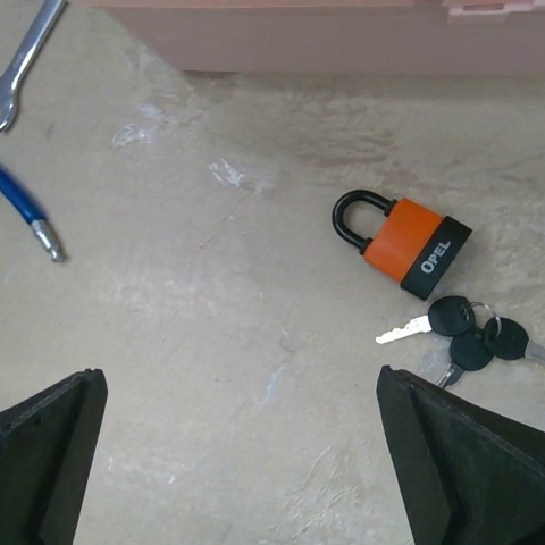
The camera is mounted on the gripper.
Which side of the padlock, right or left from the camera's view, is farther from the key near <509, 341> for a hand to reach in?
left

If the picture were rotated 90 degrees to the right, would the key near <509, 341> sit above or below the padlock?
below

